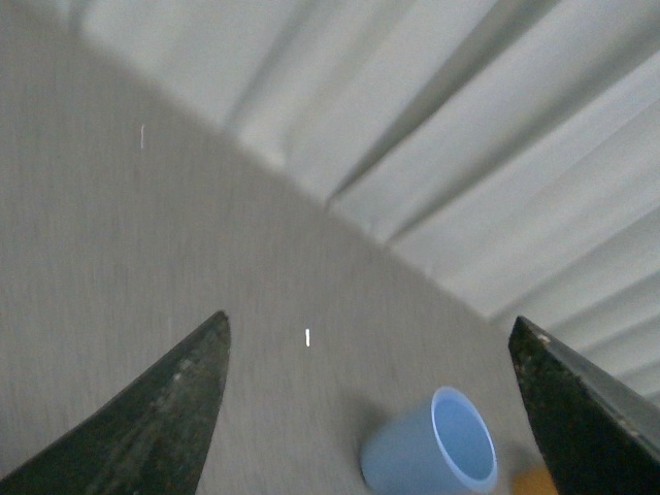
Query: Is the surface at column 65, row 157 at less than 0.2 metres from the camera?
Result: No
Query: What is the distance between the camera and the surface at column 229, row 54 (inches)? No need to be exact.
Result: 20 inches
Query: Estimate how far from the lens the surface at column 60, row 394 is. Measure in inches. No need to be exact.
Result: 11 inches
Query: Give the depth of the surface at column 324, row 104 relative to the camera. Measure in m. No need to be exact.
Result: 0.54 metres
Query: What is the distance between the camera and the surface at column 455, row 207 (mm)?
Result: 622 millimetres
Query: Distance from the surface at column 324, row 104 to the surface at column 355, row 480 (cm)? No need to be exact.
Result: 44 centimetres
